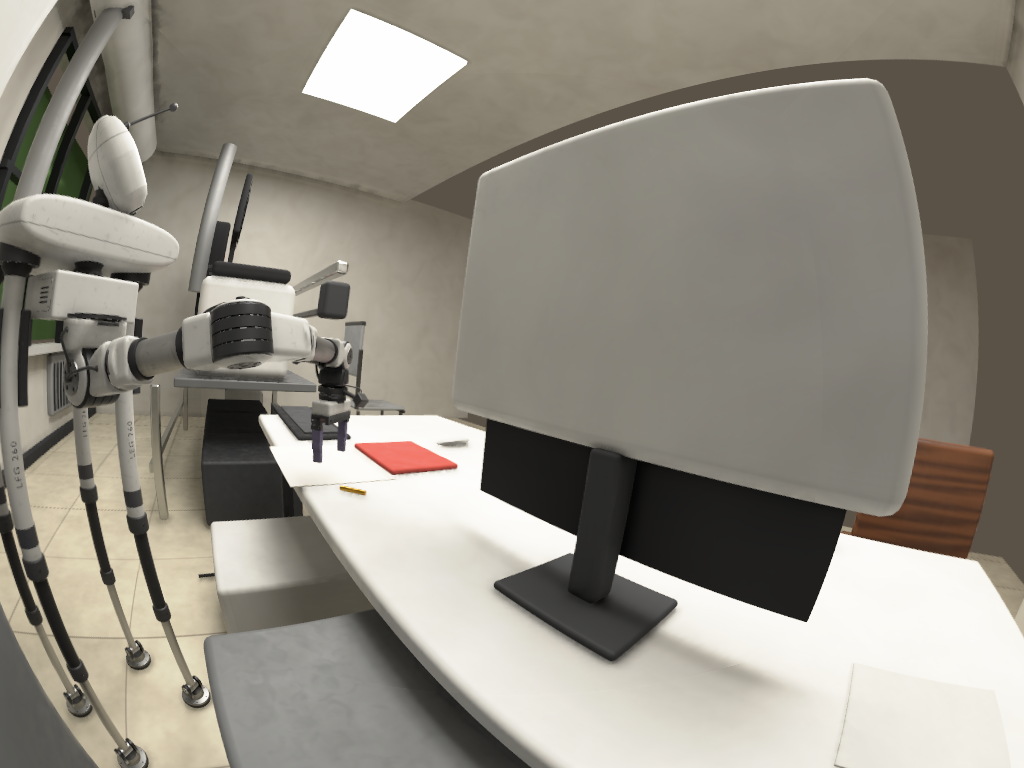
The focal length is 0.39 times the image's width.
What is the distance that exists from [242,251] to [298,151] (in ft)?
4.802

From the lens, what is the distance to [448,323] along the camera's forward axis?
6408mm

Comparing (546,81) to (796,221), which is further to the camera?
(546,81)

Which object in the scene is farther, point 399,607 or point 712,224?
point 399,607

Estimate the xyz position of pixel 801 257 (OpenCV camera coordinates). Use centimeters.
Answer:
(28.8, -12.6, 30.6)

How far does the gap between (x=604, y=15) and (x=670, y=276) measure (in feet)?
8.479

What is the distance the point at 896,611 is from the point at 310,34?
393.1cm

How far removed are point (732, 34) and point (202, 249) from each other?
4.795 metres

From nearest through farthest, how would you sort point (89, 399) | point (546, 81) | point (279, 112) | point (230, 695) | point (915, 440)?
point (915, 440) < point (230, 695) < point (89, 399) < point (546, 81) < point (279, 112)

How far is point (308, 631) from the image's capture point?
0.486 meters

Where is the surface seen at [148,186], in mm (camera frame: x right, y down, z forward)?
(-4532, -2463, 2994)

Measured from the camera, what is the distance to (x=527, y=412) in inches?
23.00

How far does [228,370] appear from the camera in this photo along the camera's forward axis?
5.827 ft

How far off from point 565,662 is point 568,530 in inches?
8.96

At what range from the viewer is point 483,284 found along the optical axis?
0.676 m

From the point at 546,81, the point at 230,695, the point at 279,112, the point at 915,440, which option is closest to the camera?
the point at 915,440

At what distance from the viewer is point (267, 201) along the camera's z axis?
164.31 inches

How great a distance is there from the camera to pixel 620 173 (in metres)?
0.469

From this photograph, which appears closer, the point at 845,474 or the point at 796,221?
the point at 845,474

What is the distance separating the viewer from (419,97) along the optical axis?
9.110ft

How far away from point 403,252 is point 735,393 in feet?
19.684

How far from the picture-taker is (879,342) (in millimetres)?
250

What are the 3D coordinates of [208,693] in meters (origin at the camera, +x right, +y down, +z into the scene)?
(-0.906, 0.924, 0.667)
